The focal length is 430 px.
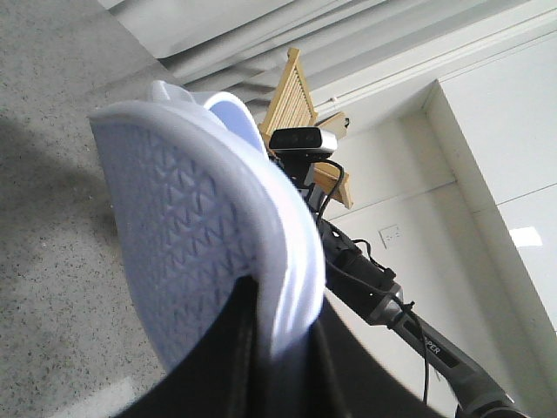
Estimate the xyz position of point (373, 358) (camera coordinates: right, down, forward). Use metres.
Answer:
(0.017, 0.031, 0.080)

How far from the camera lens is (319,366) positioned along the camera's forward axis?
0.077 m

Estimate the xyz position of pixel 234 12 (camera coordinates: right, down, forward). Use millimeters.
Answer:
(-88, -351, 848)

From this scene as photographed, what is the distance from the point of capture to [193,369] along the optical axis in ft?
0.239

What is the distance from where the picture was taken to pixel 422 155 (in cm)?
182.2

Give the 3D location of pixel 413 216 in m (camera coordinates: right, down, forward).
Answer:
(0.568, 0.105, 1.816)

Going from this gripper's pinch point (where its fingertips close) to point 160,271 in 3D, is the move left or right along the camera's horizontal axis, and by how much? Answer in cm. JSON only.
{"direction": "left", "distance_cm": 3.8}

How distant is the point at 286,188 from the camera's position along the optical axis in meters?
0.106

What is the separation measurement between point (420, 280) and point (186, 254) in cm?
180.7

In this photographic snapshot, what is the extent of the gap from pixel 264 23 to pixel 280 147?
1.892 ft

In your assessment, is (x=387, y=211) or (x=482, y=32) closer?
(x=482, y=32)

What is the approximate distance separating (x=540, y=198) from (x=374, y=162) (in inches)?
25.80

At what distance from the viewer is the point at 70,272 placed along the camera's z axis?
0.379 m

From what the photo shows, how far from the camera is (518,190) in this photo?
1418 millimetres

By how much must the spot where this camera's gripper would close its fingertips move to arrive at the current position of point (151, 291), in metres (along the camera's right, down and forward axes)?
(-0.043, 0.001, 0.029)

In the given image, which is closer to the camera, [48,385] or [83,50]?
[48,385]

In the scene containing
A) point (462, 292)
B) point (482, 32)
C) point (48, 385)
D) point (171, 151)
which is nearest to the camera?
point (171, 151)

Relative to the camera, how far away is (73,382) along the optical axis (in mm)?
335

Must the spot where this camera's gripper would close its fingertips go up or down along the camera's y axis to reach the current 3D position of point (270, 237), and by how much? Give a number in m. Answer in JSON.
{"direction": "up", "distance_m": 0.023}

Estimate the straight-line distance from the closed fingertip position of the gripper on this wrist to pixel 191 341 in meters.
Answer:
0.034

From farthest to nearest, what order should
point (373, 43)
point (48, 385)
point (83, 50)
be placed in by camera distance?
point (373, 43) > point (83, 50) > point (48, 385)

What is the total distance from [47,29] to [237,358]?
53.3 centimetres

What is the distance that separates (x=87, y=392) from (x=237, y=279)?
0.305m

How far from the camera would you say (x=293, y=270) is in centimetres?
9.0

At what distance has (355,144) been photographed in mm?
1902

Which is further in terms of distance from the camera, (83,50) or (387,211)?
(387,211)

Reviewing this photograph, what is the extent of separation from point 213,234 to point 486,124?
5.036ft
